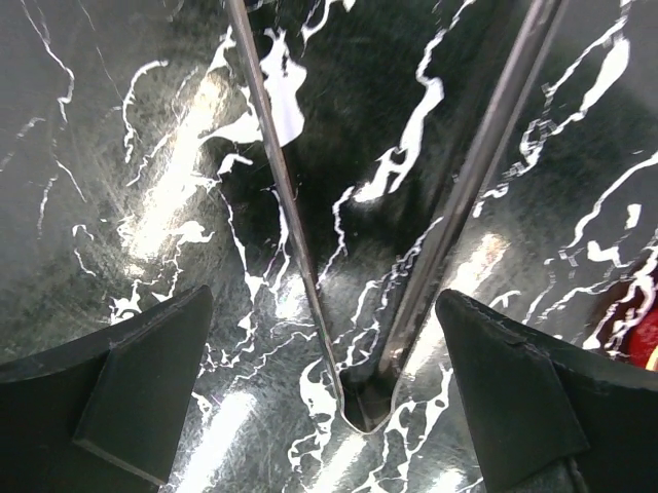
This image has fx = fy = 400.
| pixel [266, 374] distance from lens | 19.3 cm |
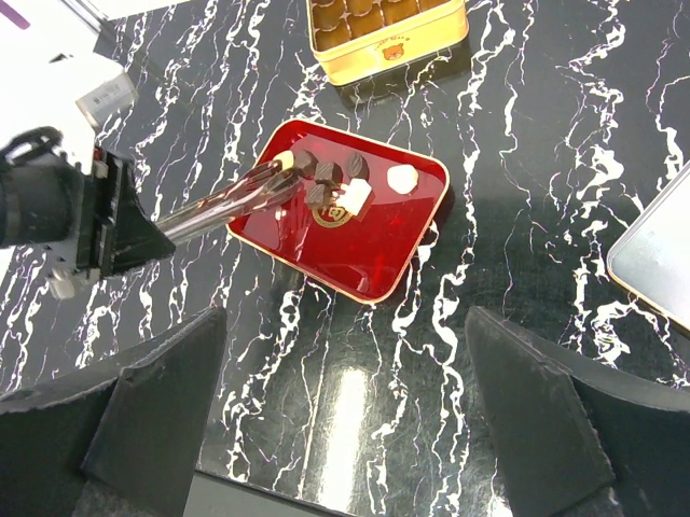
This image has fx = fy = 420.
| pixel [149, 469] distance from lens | 9.3 cm |
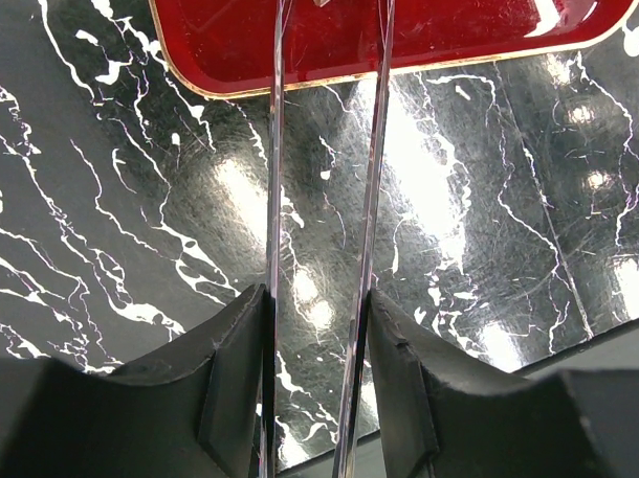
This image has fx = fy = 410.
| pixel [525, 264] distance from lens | 26.9 cm |
